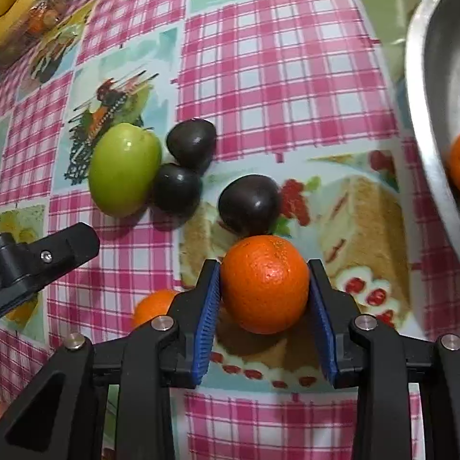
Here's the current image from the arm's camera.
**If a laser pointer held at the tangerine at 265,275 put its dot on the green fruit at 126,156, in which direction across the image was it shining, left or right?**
Left.

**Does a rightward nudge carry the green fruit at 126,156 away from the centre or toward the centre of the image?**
Toward the centre.

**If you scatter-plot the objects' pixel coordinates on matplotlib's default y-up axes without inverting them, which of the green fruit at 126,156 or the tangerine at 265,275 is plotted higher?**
The tangerine.

